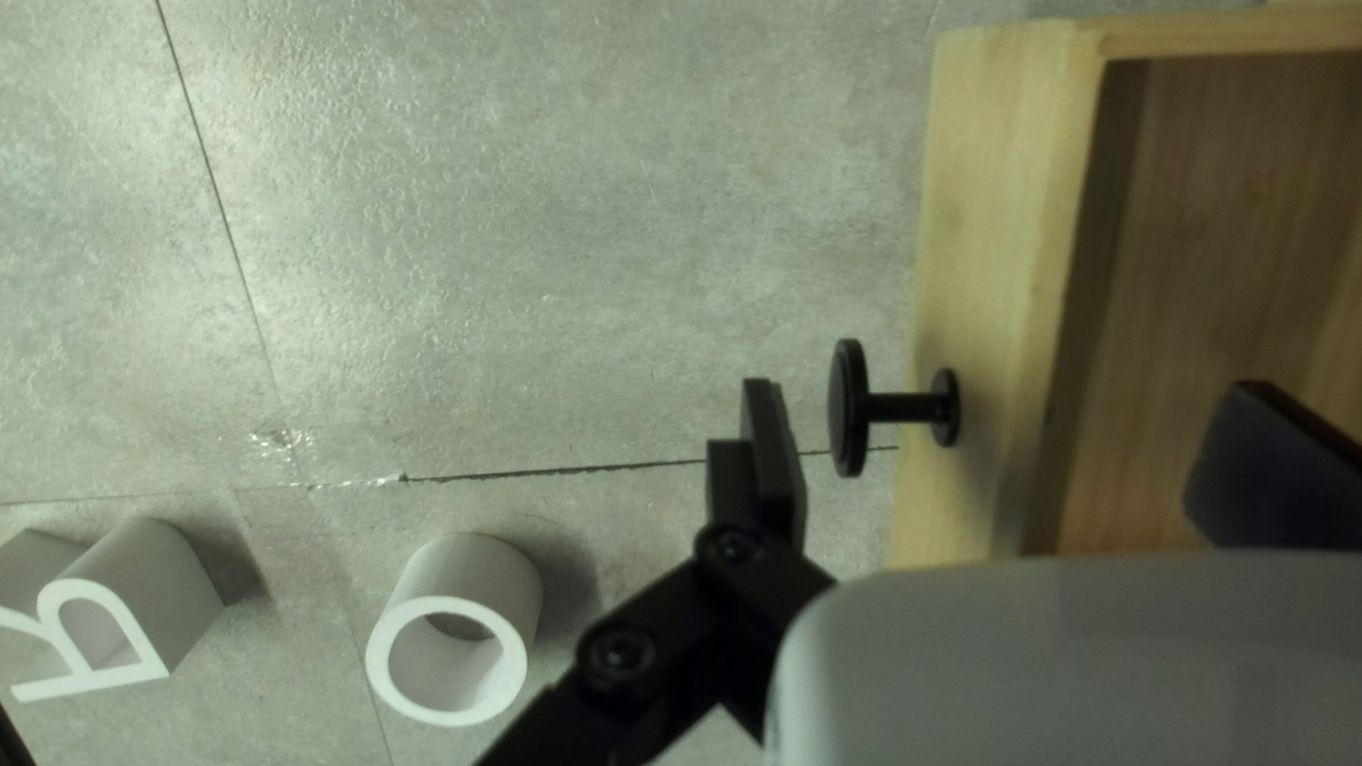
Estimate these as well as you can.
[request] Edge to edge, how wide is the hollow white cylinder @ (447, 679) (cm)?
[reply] 5.7
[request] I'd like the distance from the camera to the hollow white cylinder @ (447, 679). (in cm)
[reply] 31.7
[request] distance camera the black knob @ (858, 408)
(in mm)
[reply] 155
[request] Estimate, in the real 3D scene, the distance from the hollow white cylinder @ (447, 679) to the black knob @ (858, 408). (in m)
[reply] 0.241
